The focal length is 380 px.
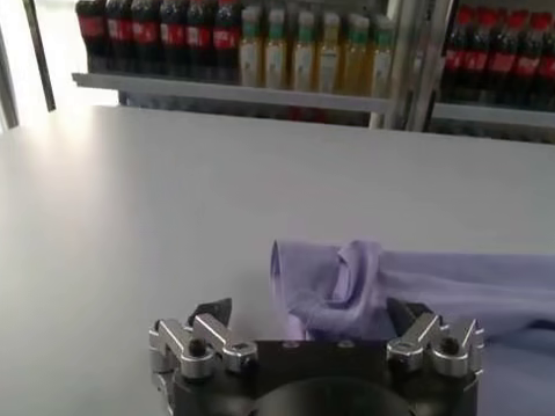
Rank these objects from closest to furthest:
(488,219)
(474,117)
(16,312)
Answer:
(16,312)
(488,219)
(474,117)

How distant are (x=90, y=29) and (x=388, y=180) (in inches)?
37.77

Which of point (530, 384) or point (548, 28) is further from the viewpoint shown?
point (548, 28)

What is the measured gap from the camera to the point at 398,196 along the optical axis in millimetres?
391

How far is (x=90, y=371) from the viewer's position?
19.8cm

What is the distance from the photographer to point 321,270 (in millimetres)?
255

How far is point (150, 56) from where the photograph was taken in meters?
1.046

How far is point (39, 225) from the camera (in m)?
0.307

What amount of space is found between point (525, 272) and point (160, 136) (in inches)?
16.53

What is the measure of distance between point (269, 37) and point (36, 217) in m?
0.856

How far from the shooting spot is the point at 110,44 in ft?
3.414

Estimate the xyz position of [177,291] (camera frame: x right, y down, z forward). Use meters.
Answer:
(-0.066, 0.055, 0.253)

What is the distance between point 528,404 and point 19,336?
0.278 m

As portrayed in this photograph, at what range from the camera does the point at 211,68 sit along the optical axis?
3.471 feet

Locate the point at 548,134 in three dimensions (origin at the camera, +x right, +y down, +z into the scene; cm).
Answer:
(95.2, -25.6, 131.0)

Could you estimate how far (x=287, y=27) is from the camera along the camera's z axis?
1.031 meters

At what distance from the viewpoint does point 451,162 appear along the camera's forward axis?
1.585 feet

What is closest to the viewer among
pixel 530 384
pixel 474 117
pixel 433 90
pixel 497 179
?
pixel 530 384

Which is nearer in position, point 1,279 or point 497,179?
point 1,279

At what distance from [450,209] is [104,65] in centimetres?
102.7

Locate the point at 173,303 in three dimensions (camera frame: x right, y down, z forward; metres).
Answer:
(-0.066, 0.060, 0.244)

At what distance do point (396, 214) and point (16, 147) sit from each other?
413 mm

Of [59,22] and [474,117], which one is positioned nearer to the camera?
[474,117]
